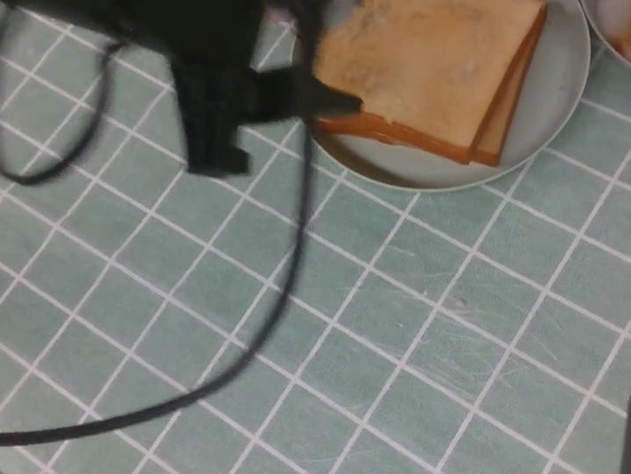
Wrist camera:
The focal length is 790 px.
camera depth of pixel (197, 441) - 46.4 cm
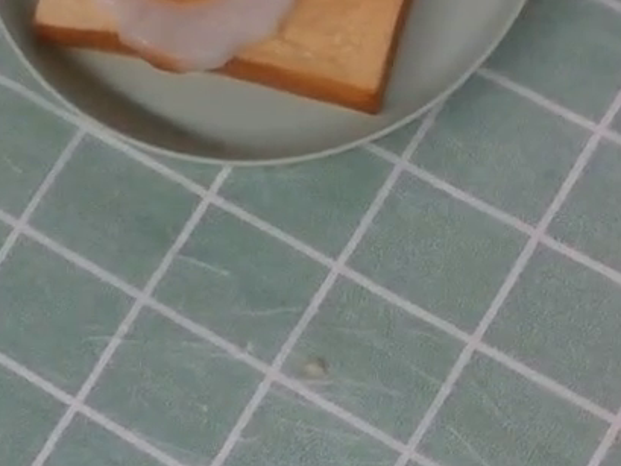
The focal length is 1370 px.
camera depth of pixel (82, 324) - 43.5 cm
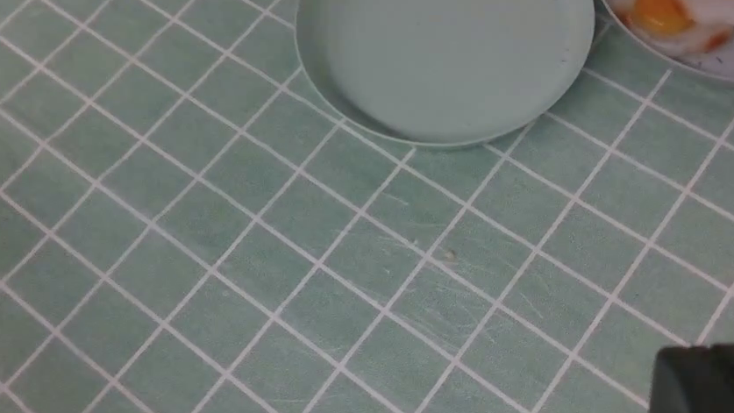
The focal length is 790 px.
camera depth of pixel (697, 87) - 48.0 cm
